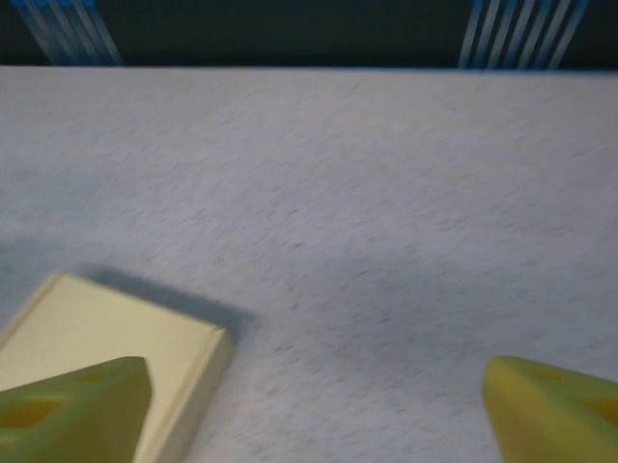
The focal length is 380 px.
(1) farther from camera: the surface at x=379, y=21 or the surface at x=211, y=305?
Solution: The surface at x=379, y=21.
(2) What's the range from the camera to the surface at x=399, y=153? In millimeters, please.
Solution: 403 mm.
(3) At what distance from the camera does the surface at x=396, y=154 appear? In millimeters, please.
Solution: 403 mm.
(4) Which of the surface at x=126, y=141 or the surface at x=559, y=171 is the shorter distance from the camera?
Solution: The surface at x=559, y=171.
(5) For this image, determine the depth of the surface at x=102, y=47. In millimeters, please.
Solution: 563 mm.
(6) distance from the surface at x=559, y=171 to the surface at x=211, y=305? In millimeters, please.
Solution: 356 mm.
